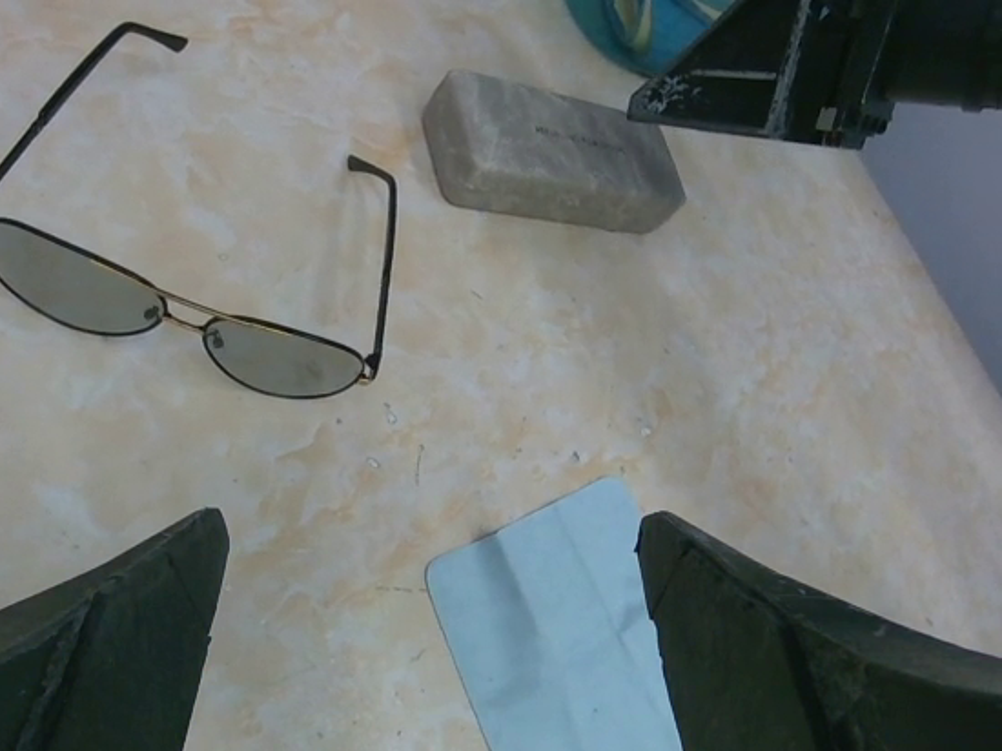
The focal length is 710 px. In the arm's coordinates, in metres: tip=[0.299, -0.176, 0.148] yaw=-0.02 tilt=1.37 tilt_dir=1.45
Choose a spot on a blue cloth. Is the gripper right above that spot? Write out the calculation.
Blue cloth: pixel (547, 624)
Going straight down, the gripper lands at: (276, 643)
Offset right in the picture ≈ 0.121 m
Offset up in the picture ≈ 0.020 m
Picture right, in the arm's axes = (cos(yaw), sin(yaw)) = (cos(-0.02), sin(-0.02)) = (1.000, -0.020)
Picture up, in the arm's axes = (-sin(yaw), cos(yaw)) = (0.020, 1.000)
Move = offset right × picture right + offset up × picture up = 0.121 × (1.000, -0.020) + 0.020 × (0.020, 1.000) = (0.121, 0.018) m
Goal = tip + move = (0.299, -0.176) + (0.121, 0.018) = (0.420, -0.158) m
Length of the move = √(0.121² + 0.018²) = 0.122 m
Lined up (within 0.02 m)? 0.122 ≥ 0.02, so no
